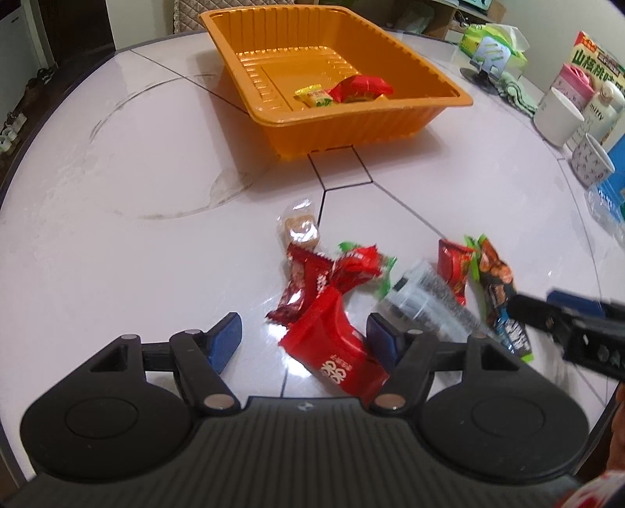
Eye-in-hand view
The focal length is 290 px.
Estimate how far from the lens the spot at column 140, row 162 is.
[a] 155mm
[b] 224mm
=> b
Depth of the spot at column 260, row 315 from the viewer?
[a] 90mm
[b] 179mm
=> b
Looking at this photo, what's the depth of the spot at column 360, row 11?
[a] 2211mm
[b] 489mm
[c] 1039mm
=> c
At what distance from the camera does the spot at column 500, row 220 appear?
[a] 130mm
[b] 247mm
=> b
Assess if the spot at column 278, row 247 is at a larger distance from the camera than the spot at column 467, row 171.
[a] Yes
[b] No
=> b
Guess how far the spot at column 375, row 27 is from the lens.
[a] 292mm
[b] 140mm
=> a
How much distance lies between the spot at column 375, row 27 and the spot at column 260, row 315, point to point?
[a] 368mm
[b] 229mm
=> a
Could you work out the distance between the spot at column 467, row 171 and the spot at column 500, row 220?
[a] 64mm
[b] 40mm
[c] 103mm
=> a
